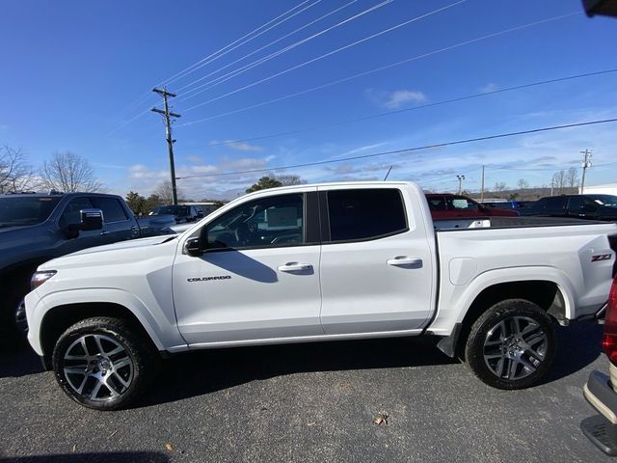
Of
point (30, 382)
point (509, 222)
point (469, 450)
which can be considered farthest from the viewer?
point (509, 222)

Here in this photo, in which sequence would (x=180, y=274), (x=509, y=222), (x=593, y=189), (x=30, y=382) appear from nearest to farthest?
1. (x=180, y=274)
2. (x=30, y=382)
3. (x=509, y=222)
4. (x=593, y=189)

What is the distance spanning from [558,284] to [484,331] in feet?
2.53

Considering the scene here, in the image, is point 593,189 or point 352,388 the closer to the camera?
point 352,388

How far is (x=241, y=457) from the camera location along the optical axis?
8.38ft

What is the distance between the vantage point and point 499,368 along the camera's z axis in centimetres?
324

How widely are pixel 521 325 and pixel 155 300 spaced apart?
3.22m

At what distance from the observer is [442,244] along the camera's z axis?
3256mm

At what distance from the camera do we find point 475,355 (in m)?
3.23

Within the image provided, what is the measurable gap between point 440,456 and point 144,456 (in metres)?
2.07

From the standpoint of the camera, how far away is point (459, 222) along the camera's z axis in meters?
5.07

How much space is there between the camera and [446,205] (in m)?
13.8

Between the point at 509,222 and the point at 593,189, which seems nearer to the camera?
the point at 509,222

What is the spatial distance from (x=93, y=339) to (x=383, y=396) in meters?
2.58

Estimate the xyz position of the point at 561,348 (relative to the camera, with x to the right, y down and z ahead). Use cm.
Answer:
(281, 130, 404)

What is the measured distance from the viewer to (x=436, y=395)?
10.6 ft

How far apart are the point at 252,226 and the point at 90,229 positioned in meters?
3.11

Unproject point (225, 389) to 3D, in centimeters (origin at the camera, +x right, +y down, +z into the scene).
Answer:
(-79, 149, 343)

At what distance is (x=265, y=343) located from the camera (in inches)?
129

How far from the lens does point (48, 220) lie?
193 inches

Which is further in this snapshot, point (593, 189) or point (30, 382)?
point (593, 189)

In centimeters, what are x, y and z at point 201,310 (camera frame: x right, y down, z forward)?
(-93, 68, 316)

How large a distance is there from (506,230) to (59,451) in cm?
403
